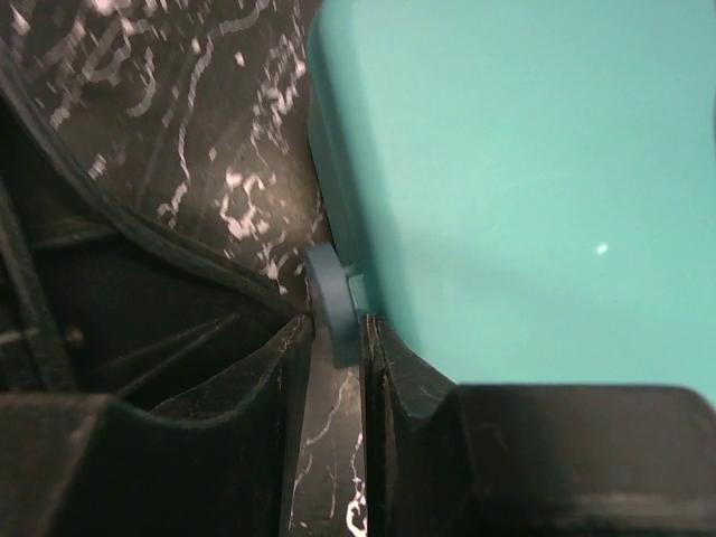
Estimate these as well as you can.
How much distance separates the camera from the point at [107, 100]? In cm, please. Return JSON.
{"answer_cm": 26.0}
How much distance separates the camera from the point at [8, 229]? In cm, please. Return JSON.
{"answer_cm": 7.9}
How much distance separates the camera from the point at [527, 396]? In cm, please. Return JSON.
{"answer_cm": 3.4}
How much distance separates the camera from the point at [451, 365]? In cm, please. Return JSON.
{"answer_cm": 14.3}
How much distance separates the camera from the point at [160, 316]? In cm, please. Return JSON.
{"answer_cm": 11.7}
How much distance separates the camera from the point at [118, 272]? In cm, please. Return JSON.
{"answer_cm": 10.6}
